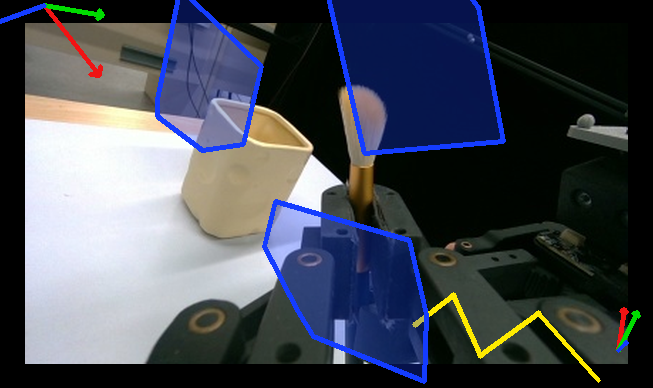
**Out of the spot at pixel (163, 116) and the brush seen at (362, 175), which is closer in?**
The brush seen at (362, 175)

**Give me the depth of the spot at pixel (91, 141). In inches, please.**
12.5 inches

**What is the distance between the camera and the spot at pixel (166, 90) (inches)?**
65.7 inches

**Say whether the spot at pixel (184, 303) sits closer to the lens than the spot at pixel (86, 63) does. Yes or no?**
Yes

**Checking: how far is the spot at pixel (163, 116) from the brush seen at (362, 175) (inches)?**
18.7 inches

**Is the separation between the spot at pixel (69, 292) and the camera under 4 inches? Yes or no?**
No

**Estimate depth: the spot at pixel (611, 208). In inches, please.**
5.1 inches

